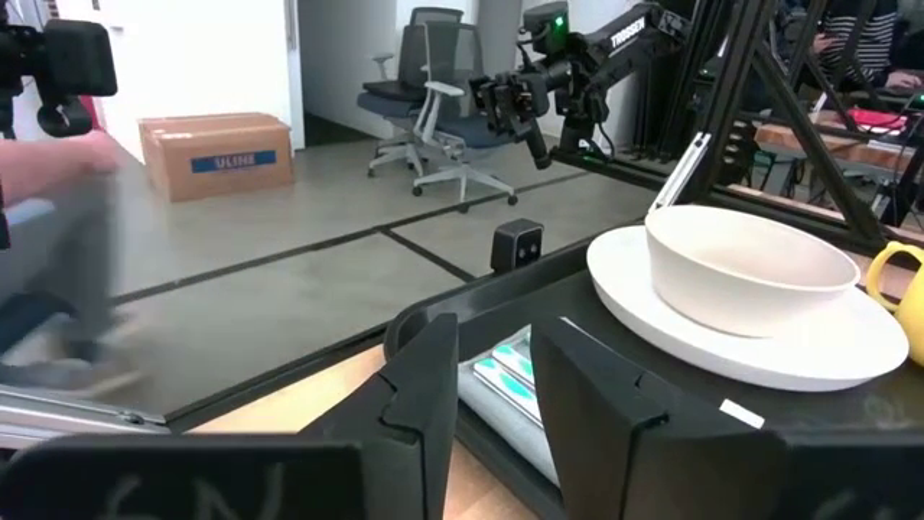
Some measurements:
Question: In the wrist cam, what up/down offset separates the end effector's pointing axis from the white plate near x=848, y=347, in centimeters? No need to be exact.
Answer: Down by 14 cm.

Question: What distance along the pointing axis separates the jaws from the white plate near x=848, y=347, in centimeters? No need to be exact.
Answer: 23 cm.

Question: What direction, left or right, puts the gripper in line with the white plate near x=848, y=347?
Answer: Right.

